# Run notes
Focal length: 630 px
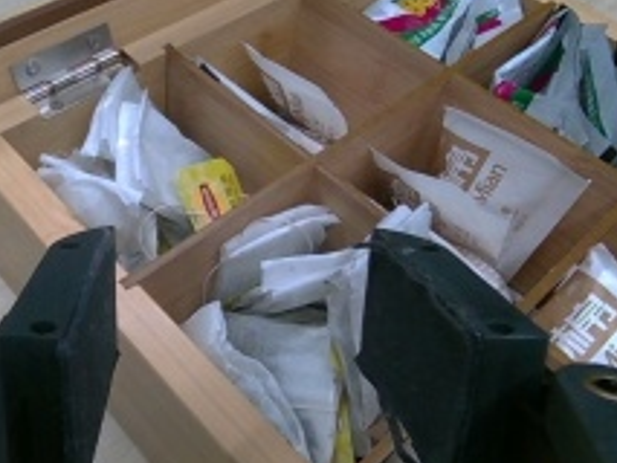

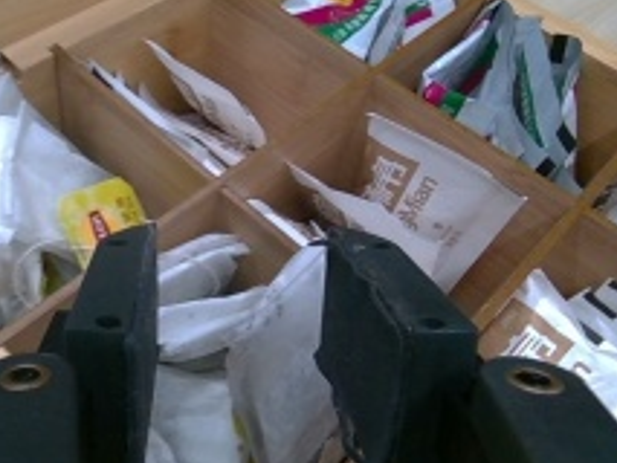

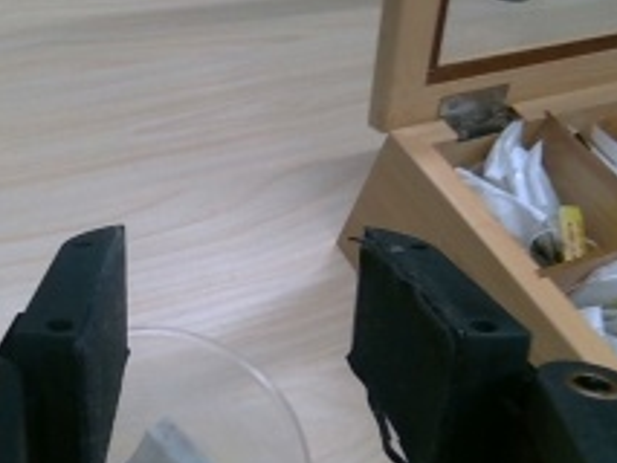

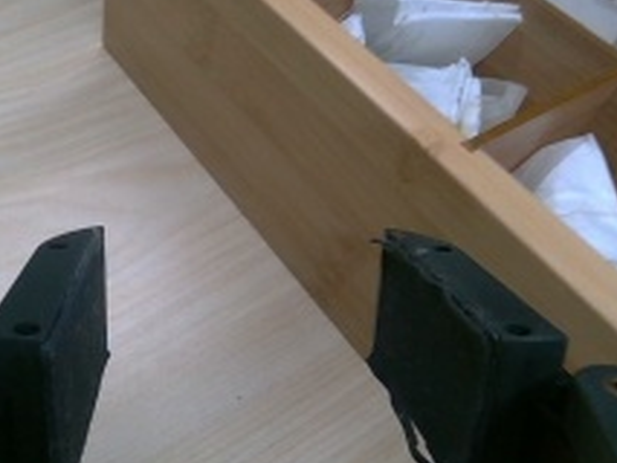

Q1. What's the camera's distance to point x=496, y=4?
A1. 20.3 cm

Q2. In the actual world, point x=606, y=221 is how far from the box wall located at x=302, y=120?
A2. 7.9 cm

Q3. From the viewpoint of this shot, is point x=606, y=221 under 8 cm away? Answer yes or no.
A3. no

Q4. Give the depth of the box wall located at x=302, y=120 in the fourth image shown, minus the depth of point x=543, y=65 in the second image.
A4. -3.9 cm

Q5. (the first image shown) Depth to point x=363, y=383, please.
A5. 15.9 cm

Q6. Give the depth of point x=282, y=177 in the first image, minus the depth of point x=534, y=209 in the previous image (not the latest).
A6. -6.7 cm

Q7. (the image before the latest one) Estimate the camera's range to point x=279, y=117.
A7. 37.9 cm

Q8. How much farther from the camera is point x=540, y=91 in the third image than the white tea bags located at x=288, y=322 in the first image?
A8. 12.9 cm

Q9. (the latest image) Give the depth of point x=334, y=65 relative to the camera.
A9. 15.9 cm

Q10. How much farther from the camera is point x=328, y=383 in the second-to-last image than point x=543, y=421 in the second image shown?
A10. 20.3 cm

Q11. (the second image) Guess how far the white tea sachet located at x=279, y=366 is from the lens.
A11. 12.6 cm

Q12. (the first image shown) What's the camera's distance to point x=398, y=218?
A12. 17.5 cm

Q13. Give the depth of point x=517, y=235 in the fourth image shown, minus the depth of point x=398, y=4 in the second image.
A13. -9.4 cm

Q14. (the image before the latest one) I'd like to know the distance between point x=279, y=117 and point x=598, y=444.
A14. 32.9 cm

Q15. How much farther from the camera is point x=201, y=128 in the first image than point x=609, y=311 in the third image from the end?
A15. 3.2 cm

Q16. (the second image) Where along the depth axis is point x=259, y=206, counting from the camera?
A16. 17.9 cm

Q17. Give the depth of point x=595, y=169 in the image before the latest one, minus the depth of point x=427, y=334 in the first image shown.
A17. 20.4 cm

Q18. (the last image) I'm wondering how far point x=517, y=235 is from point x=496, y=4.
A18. 9.4 cm

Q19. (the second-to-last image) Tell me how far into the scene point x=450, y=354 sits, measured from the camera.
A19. 7.9 cm

